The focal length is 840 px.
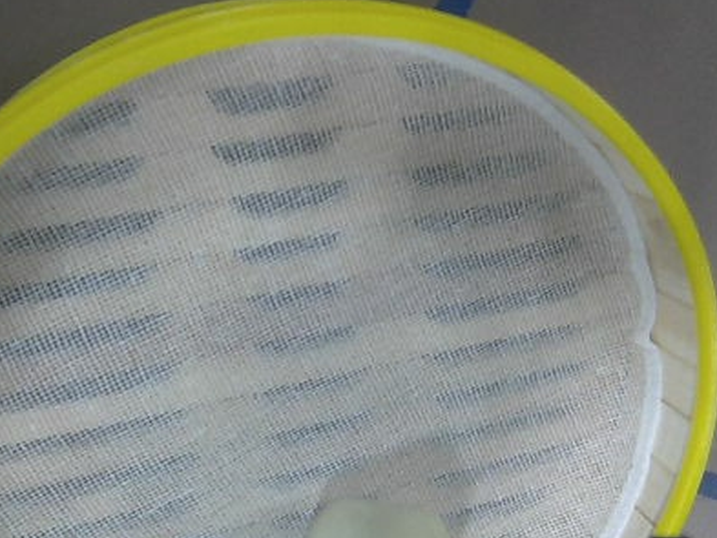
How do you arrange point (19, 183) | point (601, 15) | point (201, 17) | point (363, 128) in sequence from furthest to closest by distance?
point (601, 15) → point (363, 128) → point (19, 183) → point (201, 17)

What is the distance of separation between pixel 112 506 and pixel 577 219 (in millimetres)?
153

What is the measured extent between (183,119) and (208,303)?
0.049 metres

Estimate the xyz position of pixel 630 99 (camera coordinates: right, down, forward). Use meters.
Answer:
(0.087, -0.055, 0.270)

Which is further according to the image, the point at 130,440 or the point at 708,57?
the point at 708,57

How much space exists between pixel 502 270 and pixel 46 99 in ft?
0.438

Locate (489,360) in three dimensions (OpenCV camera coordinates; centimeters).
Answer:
(3.9, 2.7, 25.2)

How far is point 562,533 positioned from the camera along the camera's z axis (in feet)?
0.878

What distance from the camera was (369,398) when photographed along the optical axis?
246mm

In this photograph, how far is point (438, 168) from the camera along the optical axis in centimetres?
23.1

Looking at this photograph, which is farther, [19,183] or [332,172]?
[332,172]

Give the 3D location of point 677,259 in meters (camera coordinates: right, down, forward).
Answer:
(0.089, -0.003, 0.234)

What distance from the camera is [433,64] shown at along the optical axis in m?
0.217

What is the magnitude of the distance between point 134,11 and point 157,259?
0.216ft

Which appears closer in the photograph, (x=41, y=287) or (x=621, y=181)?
(x=41, y=287)

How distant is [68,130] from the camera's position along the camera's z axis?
0.659ft

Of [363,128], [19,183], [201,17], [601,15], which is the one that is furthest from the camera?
[601,15]

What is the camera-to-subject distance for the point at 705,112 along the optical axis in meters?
0.279

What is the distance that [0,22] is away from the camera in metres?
0.215

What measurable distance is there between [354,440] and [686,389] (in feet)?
0.324

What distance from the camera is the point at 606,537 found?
0.875 ft

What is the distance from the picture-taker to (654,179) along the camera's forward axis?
0.225 metres

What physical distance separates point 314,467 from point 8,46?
142mm
